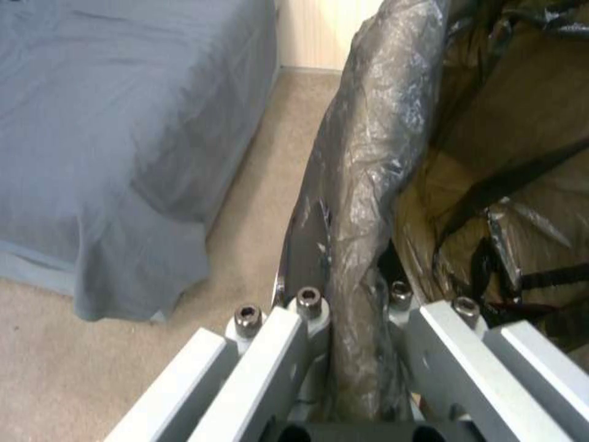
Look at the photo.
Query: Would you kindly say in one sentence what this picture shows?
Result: A gripper is positioned around the rim of what looks like a container lined with dark plastic, in a carpeted room with a fabric-covered piece of furniture.
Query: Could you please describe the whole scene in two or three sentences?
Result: A gripper with pale grey fingers reaches in from the bottom of the picture, around the edge of something covered in dark, crinkled plastic, which looks like a bin liner. On the left, a piece of furniture that looks like a bed is draped in blue-grey fabric. The floor is beige carpet, and a bit of pale wall shows at the top.
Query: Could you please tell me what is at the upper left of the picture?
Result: Furniture draped in blue-grey fabric, possibly a bed
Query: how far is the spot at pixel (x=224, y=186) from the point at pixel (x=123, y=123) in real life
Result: 22.4cm
